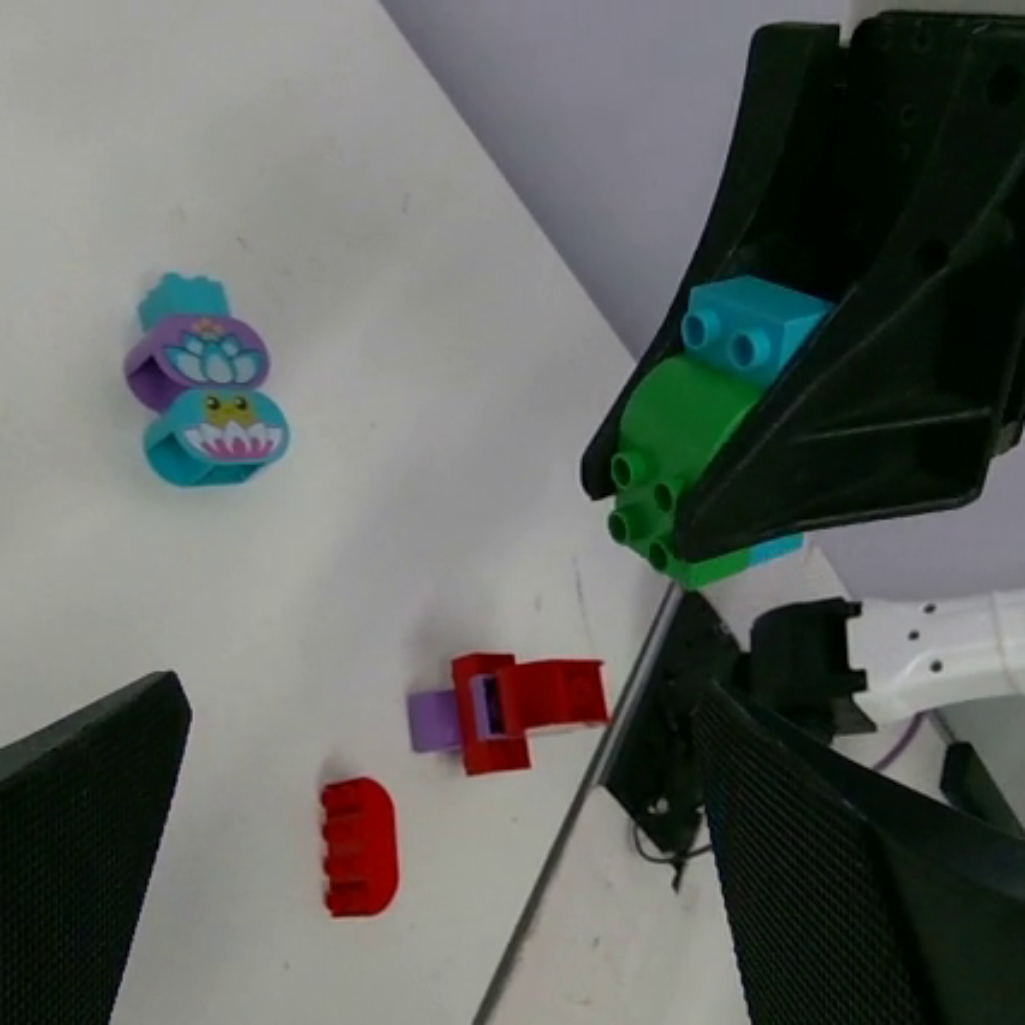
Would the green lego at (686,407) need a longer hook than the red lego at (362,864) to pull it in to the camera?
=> no
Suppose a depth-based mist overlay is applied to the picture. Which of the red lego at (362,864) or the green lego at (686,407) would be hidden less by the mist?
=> the green lego
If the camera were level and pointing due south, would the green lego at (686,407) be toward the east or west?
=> west
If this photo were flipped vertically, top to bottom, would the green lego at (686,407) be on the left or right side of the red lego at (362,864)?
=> right
